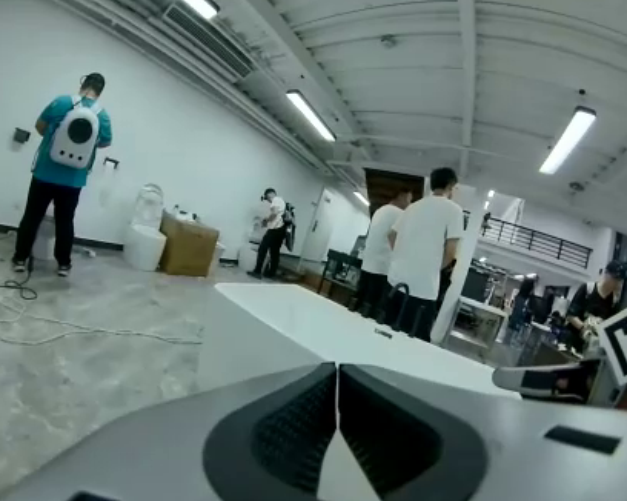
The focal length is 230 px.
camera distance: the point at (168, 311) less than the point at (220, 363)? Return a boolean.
false
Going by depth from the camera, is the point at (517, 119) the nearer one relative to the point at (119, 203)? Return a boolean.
true
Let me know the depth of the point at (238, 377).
~3.1 feet
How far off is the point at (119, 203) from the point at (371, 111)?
~12.1 feet
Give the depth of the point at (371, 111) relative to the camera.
~9.9 feet
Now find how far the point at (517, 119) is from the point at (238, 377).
~11.3 feet
